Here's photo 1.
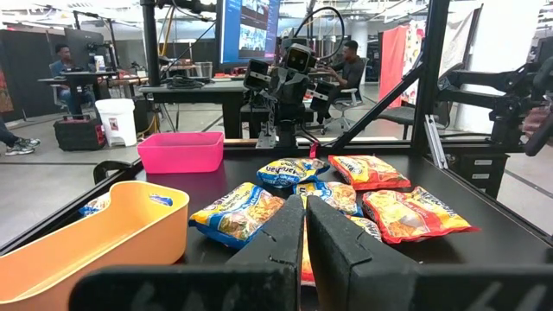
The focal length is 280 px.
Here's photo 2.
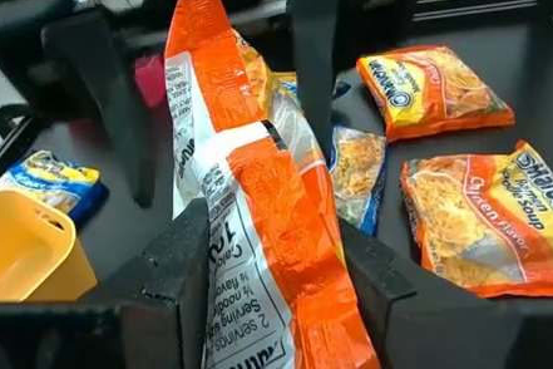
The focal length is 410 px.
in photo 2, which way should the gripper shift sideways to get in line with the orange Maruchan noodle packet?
right
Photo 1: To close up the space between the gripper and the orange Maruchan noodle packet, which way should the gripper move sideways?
right
